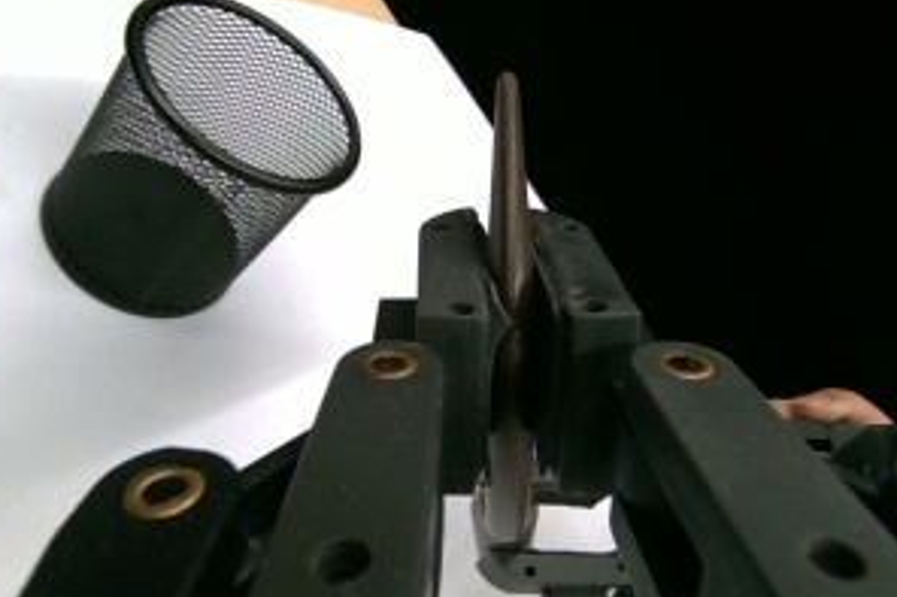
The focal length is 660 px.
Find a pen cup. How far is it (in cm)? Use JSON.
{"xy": [159, 225], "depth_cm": 23.2}
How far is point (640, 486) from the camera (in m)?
0.076
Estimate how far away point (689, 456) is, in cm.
6.1
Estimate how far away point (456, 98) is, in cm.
58.7
